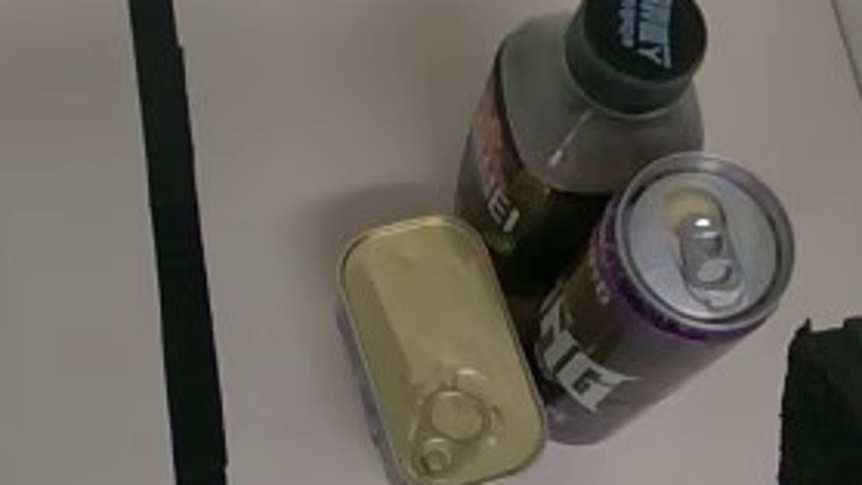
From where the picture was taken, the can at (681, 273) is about 34.8 centimeters away.
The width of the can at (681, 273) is 4.9 centimeters.
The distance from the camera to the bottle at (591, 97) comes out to 36.5 centimeters.
